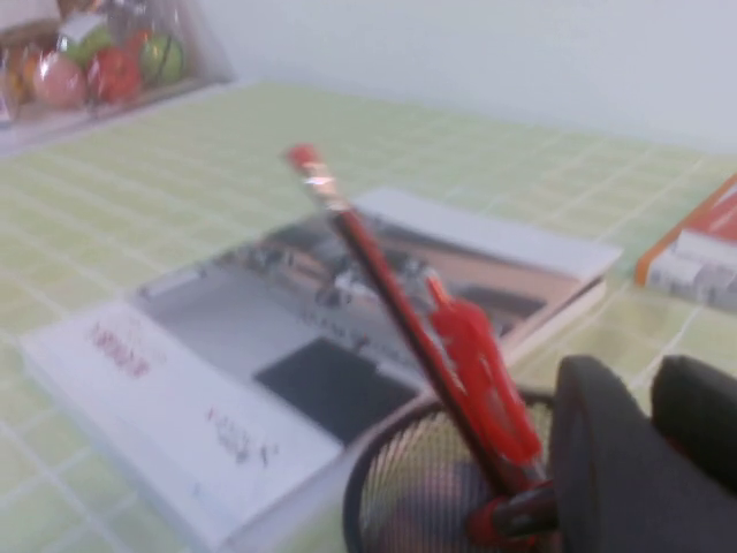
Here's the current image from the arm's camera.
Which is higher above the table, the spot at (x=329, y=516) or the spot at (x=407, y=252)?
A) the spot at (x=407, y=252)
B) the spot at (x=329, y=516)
A) the spot at (x=407, y=252)
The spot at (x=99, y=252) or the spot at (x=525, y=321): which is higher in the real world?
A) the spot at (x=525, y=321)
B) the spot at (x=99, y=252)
A) the spot at (x=525, y=321)
